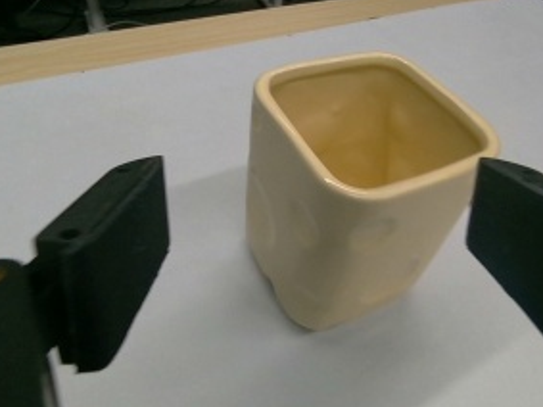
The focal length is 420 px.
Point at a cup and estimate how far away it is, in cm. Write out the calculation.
Position in the image: (369, 143)
Edges: (271, 279), (413, 65)
Apparent size = √((413 − 271)² + (279 − 65)²) = 257 px
Physical size ≈ 12.6 cm
Depth = focal length × physical size / apparent size = 420 × 12.6 / 257 = 20.6 cm
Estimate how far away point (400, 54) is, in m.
0.419
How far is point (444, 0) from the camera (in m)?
0.577
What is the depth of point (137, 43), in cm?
41.8
